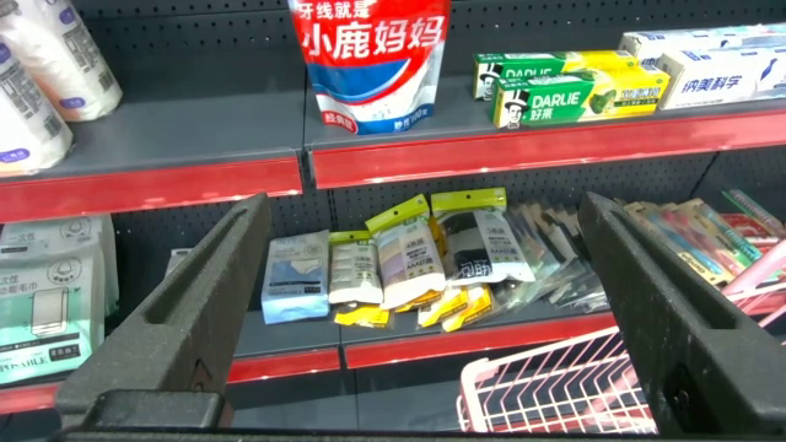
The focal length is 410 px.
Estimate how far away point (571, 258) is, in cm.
79.4
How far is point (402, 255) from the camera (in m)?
0.778
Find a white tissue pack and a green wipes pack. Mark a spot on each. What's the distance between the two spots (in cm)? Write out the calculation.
White tissue pack: at (44, 32), depth ~ 39.8 cm
Green wipes pack: at (50, 275), depth ~ 69.1 cm
Offset across the image ~ 37.4 cm
Depth offset = 69.1 - 39.8 = 29.3 cm
Distance = sqrt(offset across the image**2 + depth offset**2) = sqrt(37.4**2 + 29.3**2) = 47.5 cm
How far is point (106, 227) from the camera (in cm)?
75.0
